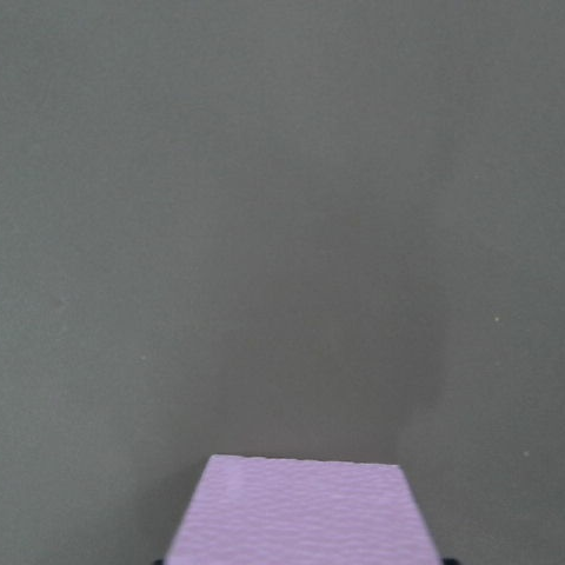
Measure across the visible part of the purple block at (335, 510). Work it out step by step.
Physical size ≈ 6.1 cm
Endpoints: (187, 510), (418, 510)
Apparent size = 418 - 187 = 231 px
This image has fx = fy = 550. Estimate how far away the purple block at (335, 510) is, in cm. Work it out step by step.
Distance = focal length · physical size / apparent size = 550 · 6.1 / 231 = 14.5 cm
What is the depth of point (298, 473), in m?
0.17
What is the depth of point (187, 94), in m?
0.17
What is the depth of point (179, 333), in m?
0.18
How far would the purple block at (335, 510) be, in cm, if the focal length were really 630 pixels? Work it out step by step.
Distance = focal length · physical size / apparent size = 630 · 6.1 / 231 = 16.6 cm
